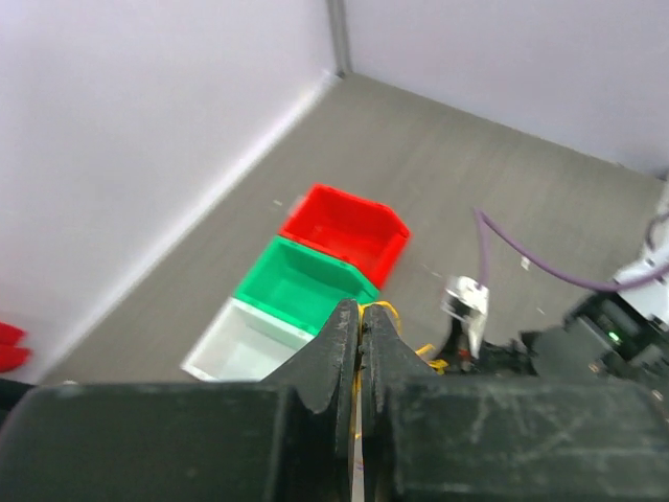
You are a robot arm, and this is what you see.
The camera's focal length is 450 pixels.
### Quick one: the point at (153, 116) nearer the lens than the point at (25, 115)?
no

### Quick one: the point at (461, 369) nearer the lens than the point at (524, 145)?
yes

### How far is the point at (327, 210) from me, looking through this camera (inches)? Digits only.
31.5

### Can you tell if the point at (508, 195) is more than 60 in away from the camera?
no

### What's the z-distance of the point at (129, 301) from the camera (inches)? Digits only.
31.3

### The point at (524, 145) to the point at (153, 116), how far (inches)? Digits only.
26.5

